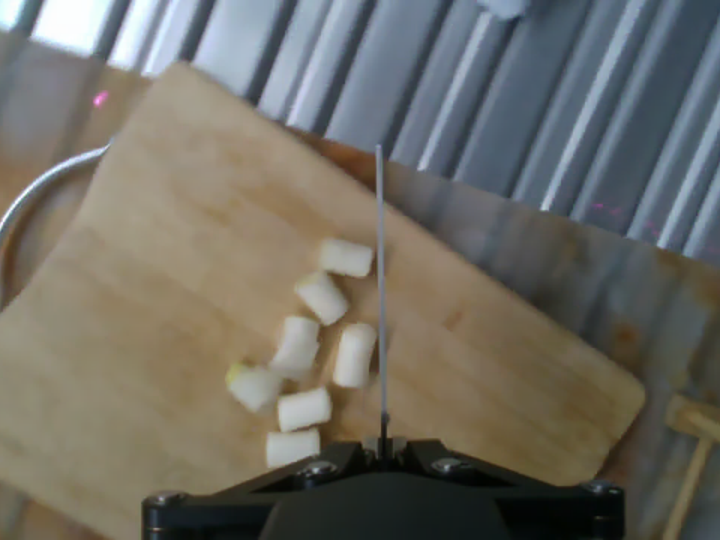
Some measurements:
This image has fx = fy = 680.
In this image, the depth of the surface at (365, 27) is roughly 37.7 cm.
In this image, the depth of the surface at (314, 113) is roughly 38.1 cm.
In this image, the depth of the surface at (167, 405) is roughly 37.5 cm.
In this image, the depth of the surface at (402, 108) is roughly 38.6 cm.
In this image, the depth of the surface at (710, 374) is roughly 42.7 cm.
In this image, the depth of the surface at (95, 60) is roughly 36.4 cm.
